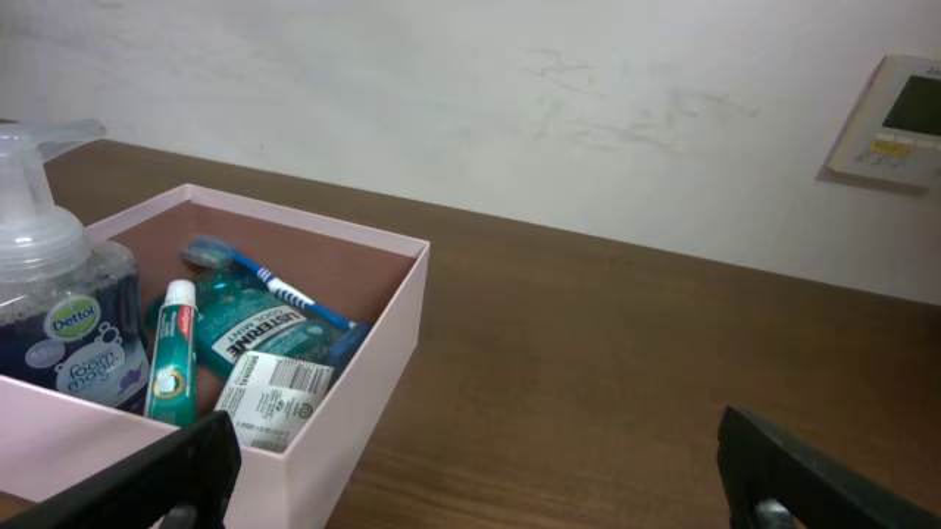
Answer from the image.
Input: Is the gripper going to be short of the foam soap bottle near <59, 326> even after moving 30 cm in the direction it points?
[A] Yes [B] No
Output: B
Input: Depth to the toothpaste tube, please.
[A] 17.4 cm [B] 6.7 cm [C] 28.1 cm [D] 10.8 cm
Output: C
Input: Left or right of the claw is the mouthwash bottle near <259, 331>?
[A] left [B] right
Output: A
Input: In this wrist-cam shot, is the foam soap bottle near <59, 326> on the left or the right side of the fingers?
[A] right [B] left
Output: B
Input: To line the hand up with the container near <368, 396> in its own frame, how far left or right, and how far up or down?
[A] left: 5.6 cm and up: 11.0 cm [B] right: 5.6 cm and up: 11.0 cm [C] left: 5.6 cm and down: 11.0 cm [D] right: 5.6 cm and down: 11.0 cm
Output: C
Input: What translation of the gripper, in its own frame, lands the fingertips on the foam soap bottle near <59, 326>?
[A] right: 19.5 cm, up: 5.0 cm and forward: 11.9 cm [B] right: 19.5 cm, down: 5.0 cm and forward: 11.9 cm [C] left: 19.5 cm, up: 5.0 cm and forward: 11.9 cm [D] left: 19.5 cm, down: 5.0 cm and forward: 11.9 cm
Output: D
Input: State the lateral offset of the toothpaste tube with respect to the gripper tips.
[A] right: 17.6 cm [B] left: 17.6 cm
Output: B
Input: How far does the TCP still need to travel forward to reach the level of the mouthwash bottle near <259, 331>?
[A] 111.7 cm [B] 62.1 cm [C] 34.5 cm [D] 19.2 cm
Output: D
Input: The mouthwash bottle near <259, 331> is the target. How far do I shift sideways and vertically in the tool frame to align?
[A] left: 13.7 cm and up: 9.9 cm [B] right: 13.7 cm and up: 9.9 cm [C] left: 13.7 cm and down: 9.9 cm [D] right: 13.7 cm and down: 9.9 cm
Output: C
